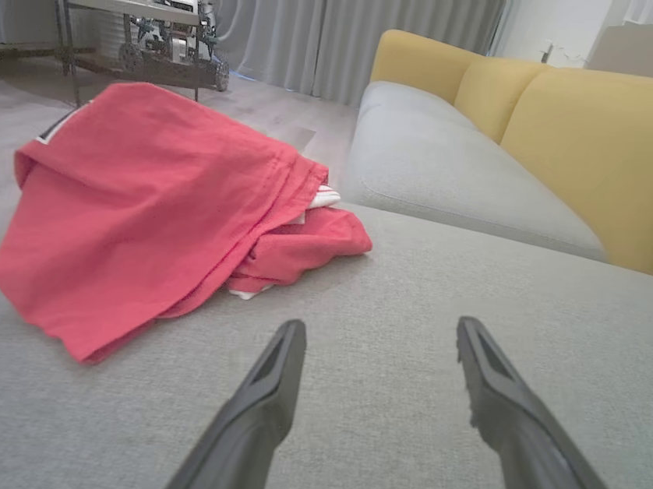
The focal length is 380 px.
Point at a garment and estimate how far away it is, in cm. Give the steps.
Pixel: (158, 185)
Edge pixels: (111, 86), (199, 304)
Size in pixels = √((199 − 111)² + (304 − 86)²) = 235 px
Real size ≈ 15.5 cm
Distance = focal length × real size ÷ size in pixels = 380 × 15.5 ÷ 235 = 25.1 cm
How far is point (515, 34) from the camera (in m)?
2.42
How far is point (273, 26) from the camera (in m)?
2.79
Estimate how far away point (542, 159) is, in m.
1.15
